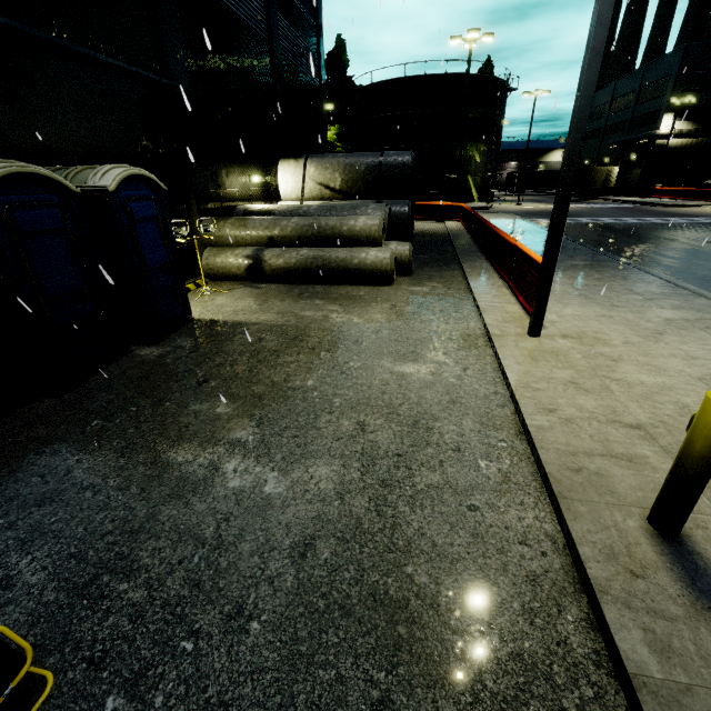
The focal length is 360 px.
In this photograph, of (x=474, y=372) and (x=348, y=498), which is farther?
(x=474, y=372)

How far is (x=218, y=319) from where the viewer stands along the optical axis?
7.85m

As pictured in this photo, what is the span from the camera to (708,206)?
3191 cm

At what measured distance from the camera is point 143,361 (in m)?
6.04

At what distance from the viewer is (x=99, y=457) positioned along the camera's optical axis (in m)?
3.92

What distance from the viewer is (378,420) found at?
4.41 metres

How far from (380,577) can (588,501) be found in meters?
1.90

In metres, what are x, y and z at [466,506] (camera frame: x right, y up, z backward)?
(1.00, -1.37, -3.22)

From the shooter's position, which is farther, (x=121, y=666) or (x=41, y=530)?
(x=41, y=530)

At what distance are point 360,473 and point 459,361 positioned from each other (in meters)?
2.94

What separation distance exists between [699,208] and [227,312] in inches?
1669

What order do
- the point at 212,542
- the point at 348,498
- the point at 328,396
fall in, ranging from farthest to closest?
the point at 328,396 → the point at 348,498 → the point at 212,542

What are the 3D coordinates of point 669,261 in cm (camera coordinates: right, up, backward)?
(1110, 332, -1258)

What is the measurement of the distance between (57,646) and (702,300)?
452 inches

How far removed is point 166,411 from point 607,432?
5300 millimetres

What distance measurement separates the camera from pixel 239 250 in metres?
10.6

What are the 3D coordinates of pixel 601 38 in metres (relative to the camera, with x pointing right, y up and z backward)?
(3.07, 3.96, -4.44)

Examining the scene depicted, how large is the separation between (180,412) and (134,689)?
3.00 metres

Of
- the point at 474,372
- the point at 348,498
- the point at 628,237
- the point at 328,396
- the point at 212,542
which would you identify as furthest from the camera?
the point at 628,237

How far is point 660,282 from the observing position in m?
9.19

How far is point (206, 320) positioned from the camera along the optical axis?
25.6 feet

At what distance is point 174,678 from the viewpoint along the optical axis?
7.03 ft

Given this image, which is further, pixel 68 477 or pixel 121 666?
pixel 68 477
